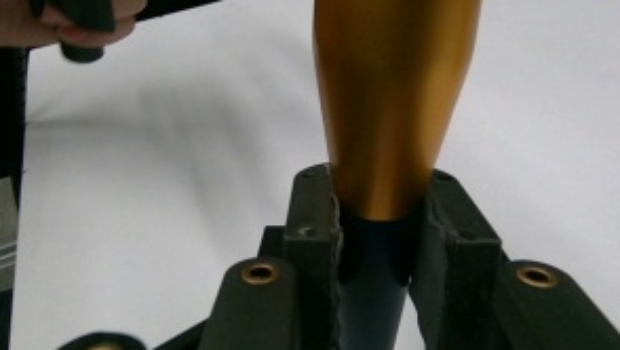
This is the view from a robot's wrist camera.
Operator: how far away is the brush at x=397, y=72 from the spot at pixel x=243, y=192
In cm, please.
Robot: 22 centimeters.
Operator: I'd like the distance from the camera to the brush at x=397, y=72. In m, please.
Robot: 0.06 meters.
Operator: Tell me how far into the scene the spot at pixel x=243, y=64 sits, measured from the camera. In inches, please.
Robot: 15 inches.
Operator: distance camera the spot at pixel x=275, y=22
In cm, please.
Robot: 44 centimeters.
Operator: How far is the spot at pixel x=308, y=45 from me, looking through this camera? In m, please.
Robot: 0.40 meters.
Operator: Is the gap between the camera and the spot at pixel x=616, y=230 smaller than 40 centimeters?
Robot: Yes.
